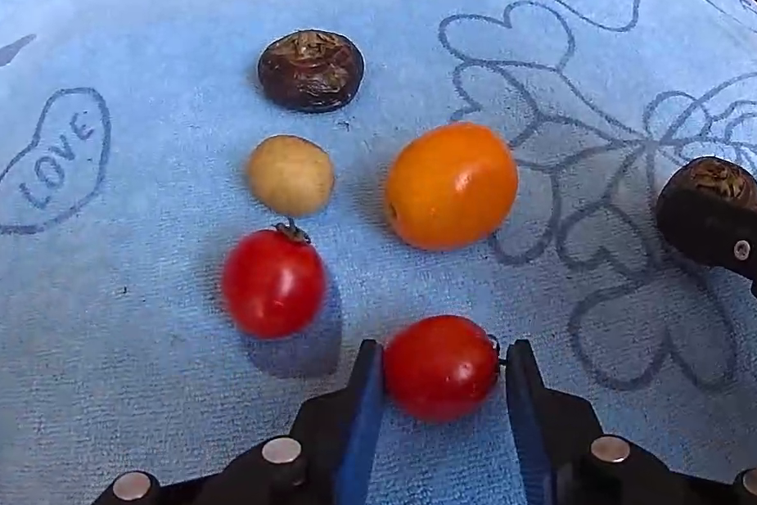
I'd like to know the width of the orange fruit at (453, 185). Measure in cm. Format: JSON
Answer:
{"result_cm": 4.1}
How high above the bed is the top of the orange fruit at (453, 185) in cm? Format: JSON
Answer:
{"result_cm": 3.0}
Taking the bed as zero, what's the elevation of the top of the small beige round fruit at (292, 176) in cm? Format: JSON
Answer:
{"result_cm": 1.9}
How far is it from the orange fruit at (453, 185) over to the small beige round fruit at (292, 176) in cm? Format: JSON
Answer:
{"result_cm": 4.9}
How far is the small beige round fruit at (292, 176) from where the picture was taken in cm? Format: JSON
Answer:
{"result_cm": 14.7}
